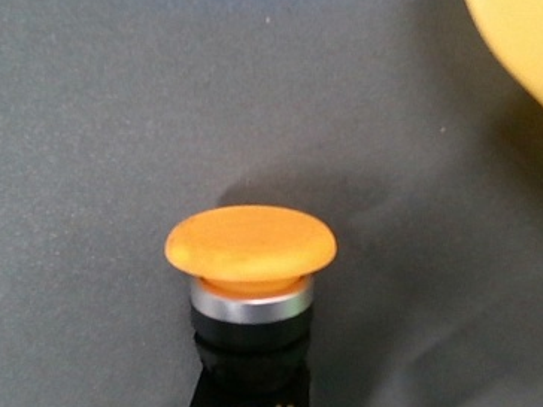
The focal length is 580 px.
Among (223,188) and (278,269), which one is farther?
(223,188)

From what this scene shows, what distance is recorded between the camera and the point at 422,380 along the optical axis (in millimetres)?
161

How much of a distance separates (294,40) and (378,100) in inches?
0.95

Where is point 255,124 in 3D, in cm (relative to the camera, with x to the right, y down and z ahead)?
(-0.4, -1.9, 14.4)

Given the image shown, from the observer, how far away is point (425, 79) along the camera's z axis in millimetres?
138

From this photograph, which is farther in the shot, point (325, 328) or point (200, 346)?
point (325, 328)

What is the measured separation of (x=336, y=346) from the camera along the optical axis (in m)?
0.16

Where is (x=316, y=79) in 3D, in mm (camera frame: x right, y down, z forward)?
(11, -29, 140)

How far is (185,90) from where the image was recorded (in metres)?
0.14

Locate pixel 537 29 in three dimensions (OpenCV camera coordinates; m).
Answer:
(0.048, -0.031, 0.103)

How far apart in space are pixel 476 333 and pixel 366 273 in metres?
0.04

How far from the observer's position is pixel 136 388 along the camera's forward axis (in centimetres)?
16.6

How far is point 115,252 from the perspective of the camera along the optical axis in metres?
0.15

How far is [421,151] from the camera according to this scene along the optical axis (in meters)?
0.14

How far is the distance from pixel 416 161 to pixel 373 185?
0.01m

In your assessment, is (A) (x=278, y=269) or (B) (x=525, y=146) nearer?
(A) (x=278, y=269)

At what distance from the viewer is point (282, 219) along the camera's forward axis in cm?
13.6

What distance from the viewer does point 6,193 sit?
0.499ft

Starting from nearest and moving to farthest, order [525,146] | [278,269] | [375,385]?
[278,269]
[525,146]
[375,385]

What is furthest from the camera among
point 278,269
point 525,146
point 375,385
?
point 375,385

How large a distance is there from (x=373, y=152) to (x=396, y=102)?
0.01 metres

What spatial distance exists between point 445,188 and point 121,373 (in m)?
0.10

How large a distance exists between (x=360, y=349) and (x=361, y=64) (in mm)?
77
